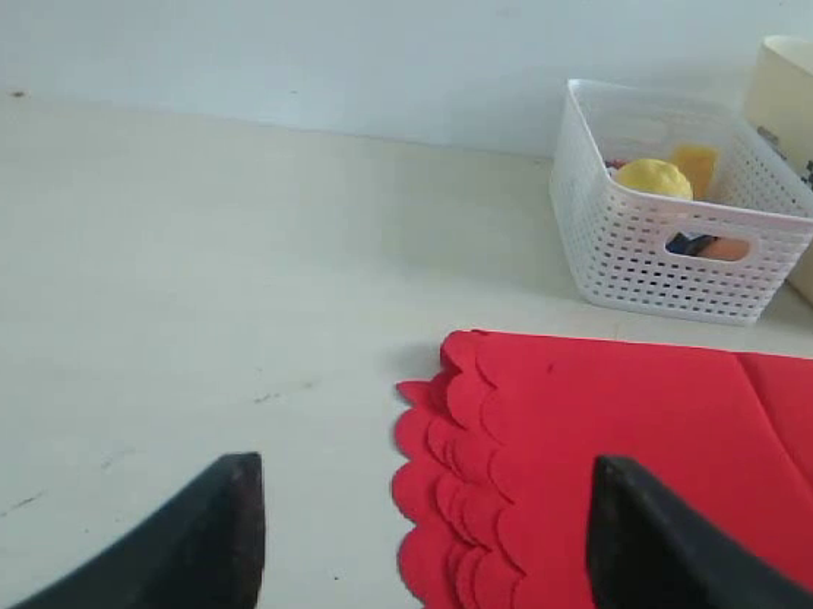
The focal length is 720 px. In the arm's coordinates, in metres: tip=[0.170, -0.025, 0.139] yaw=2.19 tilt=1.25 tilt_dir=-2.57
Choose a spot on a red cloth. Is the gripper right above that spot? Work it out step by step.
Red cloth: at (502, 437)
Going straight down, the gripper lands: below the image
Offset right in the image: about 0.065 m
Offset up in the image: about 0.172 m
Image right, in the arm's axes = (cos(yaw), sin(yaw)) = (cos(2.19), sin(2.19)) = (-0.580, 0.814)
Image up, in the arm's axes = (-sin(yaw), cos(yaw)) = (-0.814, -0.580)
Move = offset right * image right + offset up * image up = 0.065 * (-0.580, 0.814) + 0.172 * (-0.814, -0.580) = (-0.178, -0.047) m
New position = tip + move = (0.170, -0.025) + (-0.178, -0.047) = (-0.008, -0.072) m
Distance to move = sqrt((-0.178)^2 + (-0.047)^2) = 0.184 m
Lined up (within 0.02 m)? 0.184 >= 0.02, so no
